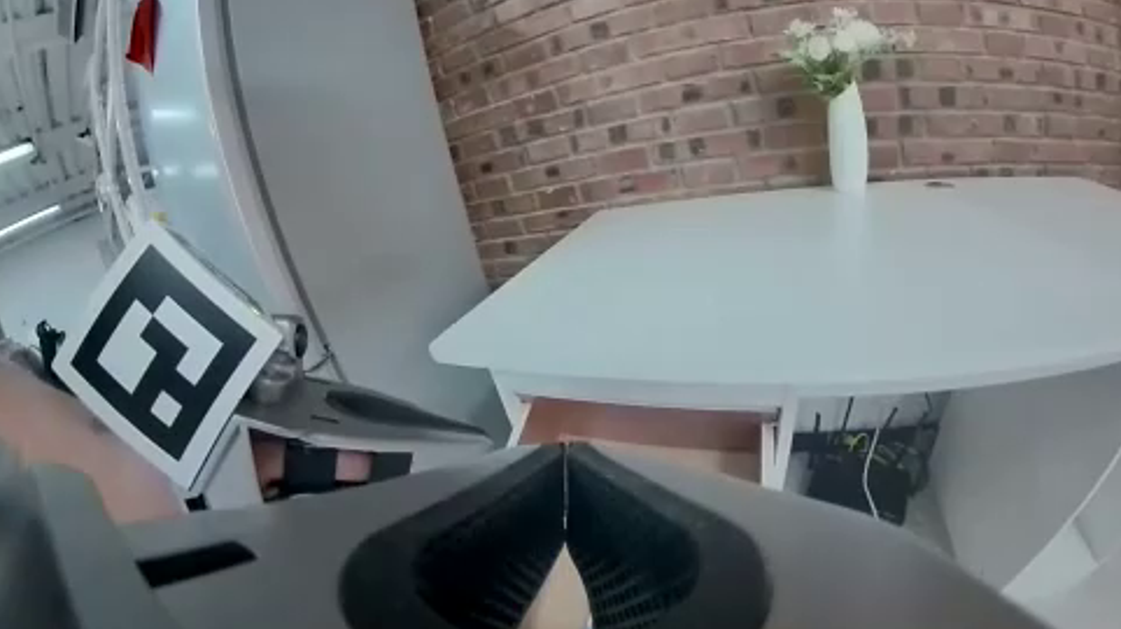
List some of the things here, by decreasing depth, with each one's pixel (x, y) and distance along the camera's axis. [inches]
white vase: [847, 126], 20.0 in
white flower bouquet: [830, 57], 16.9 in

